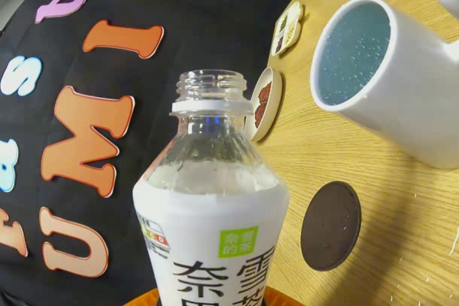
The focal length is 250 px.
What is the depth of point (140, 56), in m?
0.666
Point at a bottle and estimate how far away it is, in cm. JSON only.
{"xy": [211, 234], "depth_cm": 7.3}
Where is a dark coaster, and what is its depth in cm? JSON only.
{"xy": [331, 225], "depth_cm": 19.8}
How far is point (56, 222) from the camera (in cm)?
73.1
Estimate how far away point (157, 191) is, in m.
0.076
